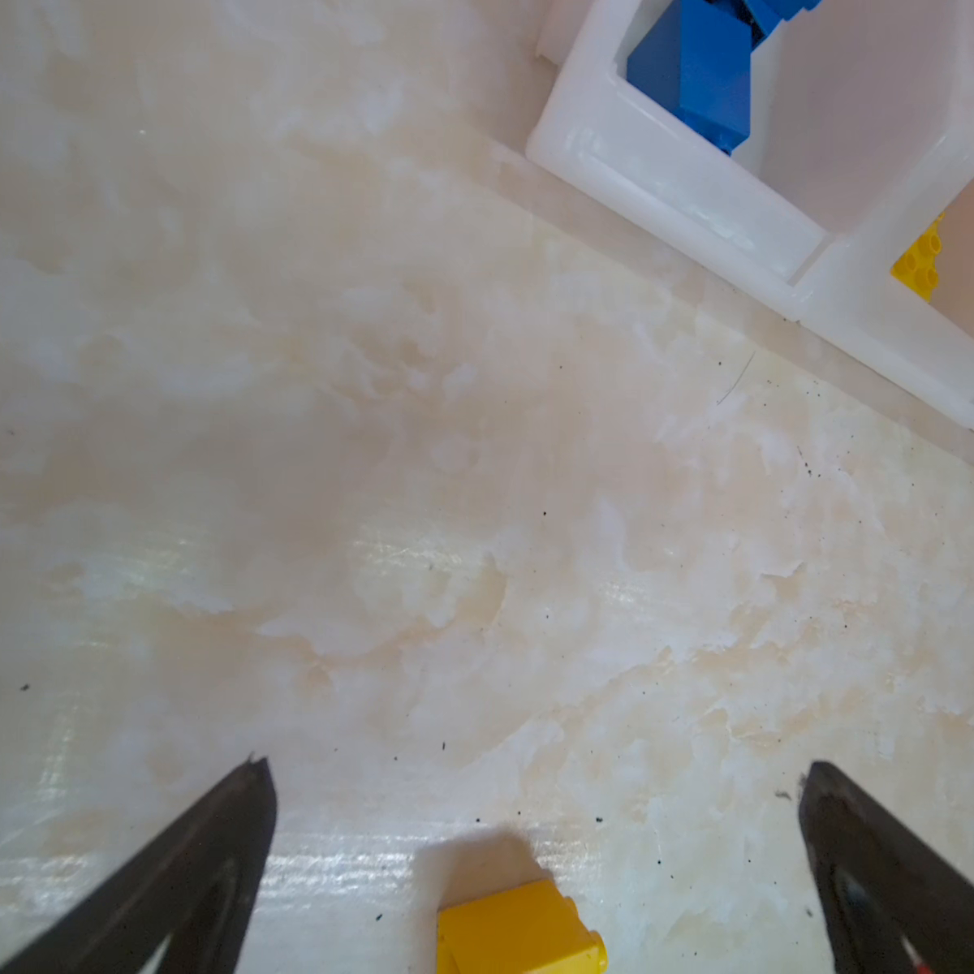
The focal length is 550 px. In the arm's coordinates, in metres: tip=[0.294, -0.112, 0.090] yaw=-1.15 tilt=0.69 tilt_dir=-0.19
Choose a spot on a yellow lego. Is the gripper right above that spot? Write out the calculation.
Yellow lego: at (517, 931)
Spot straight below the gripper: (418, 675)
Gap right in the image: about 0.027 m
Gap up in the image: about -0.068 m
Image right, in the arm's axes = (cos(yaw), sin(yaw)) = (cos(-1.15), sin(-1.15)) = (0.408, -0.913)
Image up, in the arm's axes = (-sin(yaw), cos(yaw)) = (0.913, 0.408)
Move = gap right * image right + gap up * image up = 0.027 * (0.408, -0.913) + (-0.068) * (0.913, 0.408) = (-0.051, -0.052) m
Goal = tip + move = (0.294, -0.112) + (-0.051, -0.052) = (0.243, -0.164) m
Length of the move = sqrt((-0.051)^2 + (-0.052)^2) = 0.073 m
Lined up (within 0.02 m)? 0.073 >= 0.02, so no
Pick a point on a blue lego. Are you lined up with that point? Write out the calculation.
Blue lego: at (690, 62)
Spot straight below the gripper: (418, 675)
Gap right in the image: about 0.080 m
Gap up in the image: about 0.186 m
Image right, in the arm's axes = (cos(yaw), sin(yaw)) = (cos(-1.15), sin(-1.15)) = (0.408, -0.913)
Image up, in the arm's axes = (-sin(yaw), cos(yaw)) = (0.913, 0.408)
Move = gap right * image right + gap up * image up = 0.080 * (0.408, -0.913) + 0.186 * (0.913, 0.408) = (0.202, 0.003) m
Goal = tip + move = (0.294, -0.112) + (0.202, 0.003) = (0.496, -0.109) m
Length of the move = sqrt(0.202^2 + 0.003^2) = 0.202 m
Lined up (within 0.02 m)? 0.202 >= 0.02, so no
